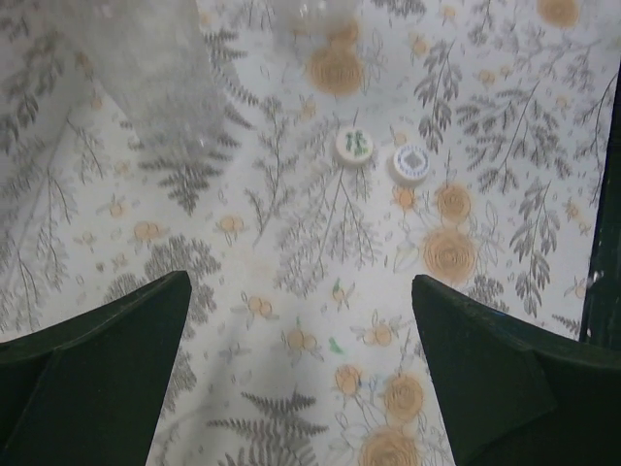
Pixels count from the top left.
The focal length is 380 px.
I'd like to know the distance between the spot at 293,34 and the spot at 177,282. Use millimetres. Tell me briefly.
The distance of the spot at 293,34 from the spot at 177,282 is about 260 mm.
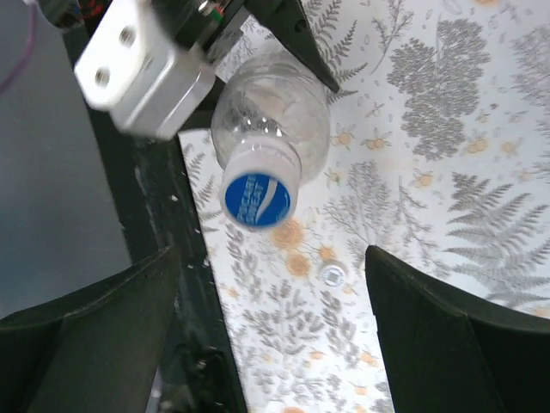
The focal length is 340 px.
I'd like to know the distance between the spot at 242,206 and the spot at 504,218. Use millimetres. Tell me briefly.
The distance of the spot at 242,206 from the spot at 504,218 is about 320 mm.
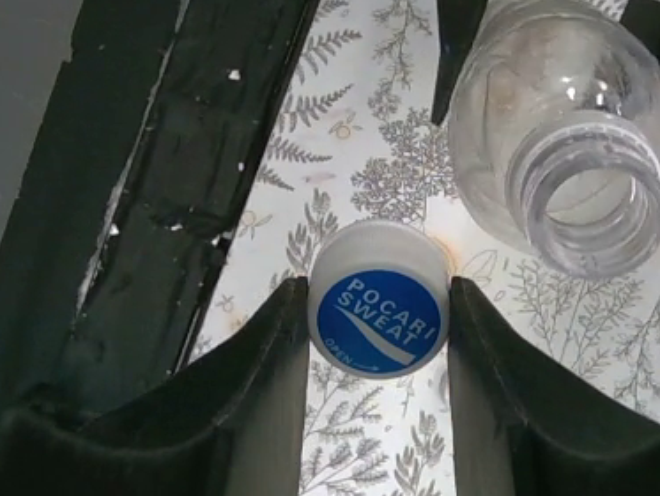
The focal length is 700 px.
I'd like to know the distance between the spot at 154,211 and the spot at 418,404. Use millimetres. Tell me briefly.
The distance of the spot at 154,211 from the spot at 418,404 is about 189 mm.
